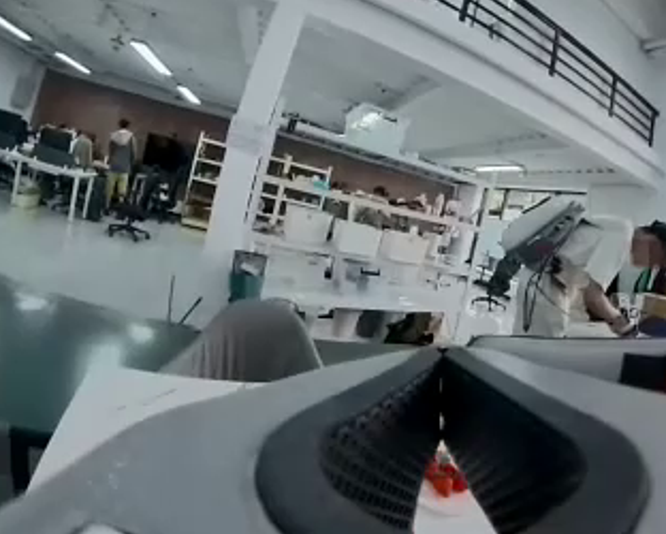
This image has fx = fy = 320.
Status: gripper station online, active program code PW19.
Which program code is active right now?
The active program code is PW19.
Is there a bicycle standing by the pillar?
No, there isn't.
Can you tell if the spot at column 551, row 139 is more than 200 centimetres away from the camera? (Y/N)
Y
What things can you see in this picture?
I can see black gripper fingers, a small red object, white shelves with bins, desks, office chairs and a few people.
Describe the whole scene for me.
This is a bright indoor workspace with white shelving, a large pillar and a railed upper level. People are standing or working in the background near desks and chairs. In the foreground, a dark ridged gripper points down at a white surface with something red on it.
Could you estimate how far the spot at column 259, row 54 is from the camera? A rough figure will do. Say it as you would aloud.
One hundred ninety-four centimetres
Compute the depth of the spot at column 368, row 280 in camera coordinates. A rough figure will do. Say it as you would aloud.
Two hundred eighty-one centimetres
